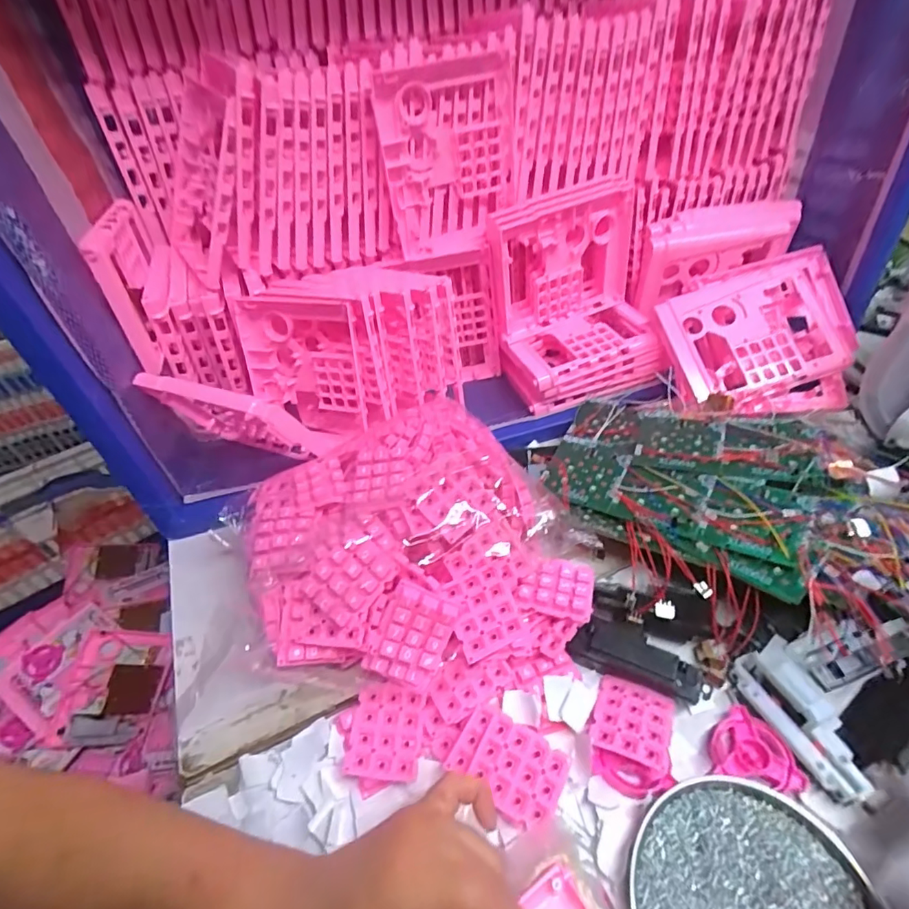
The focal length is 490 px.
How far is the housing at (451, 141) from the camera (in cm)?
48.8
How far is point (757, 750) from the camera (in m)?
0.330
